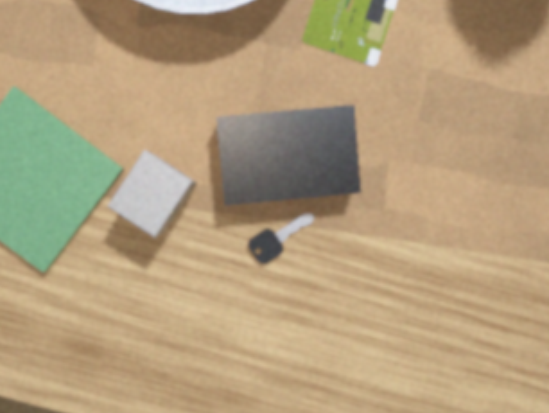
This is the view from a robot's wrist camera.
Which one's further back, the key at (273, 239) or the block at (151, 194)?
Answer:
As for the key at (273, 239) and the block at (151, 194), the farther away is the key.
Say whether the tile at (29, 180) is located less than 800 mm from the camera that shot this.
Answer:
Yes.
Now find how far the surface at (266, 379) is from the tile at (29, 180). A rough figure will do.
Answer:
As the crow flies, the tile at (29, 180) to the surface at (266, 379) is 213 mm.
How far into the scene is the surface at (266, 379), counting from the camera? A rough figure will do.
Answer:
The distance from the camera to the surface at (266, 379) is 395 mm.
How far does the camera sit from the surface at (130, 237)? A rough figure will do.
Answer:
The estimated depth of the surface at (130, 237) from the camera is 386 mm.
